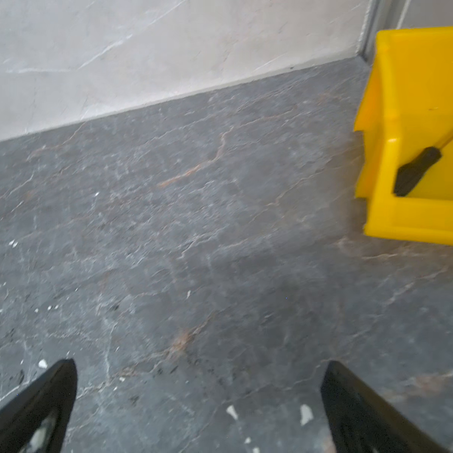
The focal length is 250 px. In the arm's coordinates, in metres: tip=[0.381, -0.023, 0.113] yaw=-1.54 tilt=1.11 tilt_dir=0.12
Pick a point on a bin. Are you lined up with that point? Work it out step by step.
Bin: at (422, 91)
Where the gripper would land, going straight down: (225, 395)
Error right in the picture ≈ 0.217 m
Error up in the picture ≈ 0.231 m
Picture right, in the arm's axes = (cos(yaw), sin(yaw)) = (cos(-1.54), sin(-1.54)) = (0.031, -1.000)
Picture up, in the arm's axes = (-sin(yaw), cos(yaw)) = (1.000, 0.031)
Move = error right × picture right + error up × picture up = 0.217 × (0.031, -1.000) + 0.231 × (1.000, 0.031) = (0.238, -0.210) m
New position = tip + move = (0.381, -0.023) + (0.238, -0.210) = (0.619, -0.233) m
Length of the move = √(0.238² + (-0.210)²) = 0.317 m
Lined up (within 0.02 m)? 0.317 ≥ 0.02, so no
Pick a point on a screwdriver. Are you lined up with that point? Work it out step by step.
Screwdriver: at (410, 173)
Where the gripper would land, going straight down: (225, 395)
Error right in the picture ≈ 0.179 m
Error up in the picture ≈ 0.153 m
Picture right, in the arm's axes = (cos(yaw), sin(yaw)) = (cos(-1.54), sin(-1.54)) = (0.031, -1.000)
Picture up, in the arm's axes = (-sin(yaw), cos(yaw)) = (1.000, 0.031)
Move = error right × picture right + error up × picture up = 0.179 × (0.031, -1.000) + 0.153 × (1.000, 0.031) = (0.159, -0.174) m
New position = tip + move = (0.381, -0.023) + (0.159, -0.174) = (0.540, -0.197) m
Length of the move = √(0.159² + (-0.174)²) = 0.236 m
Lined up (within 0.02 m)? 0.236 ≥ 0.02, so no
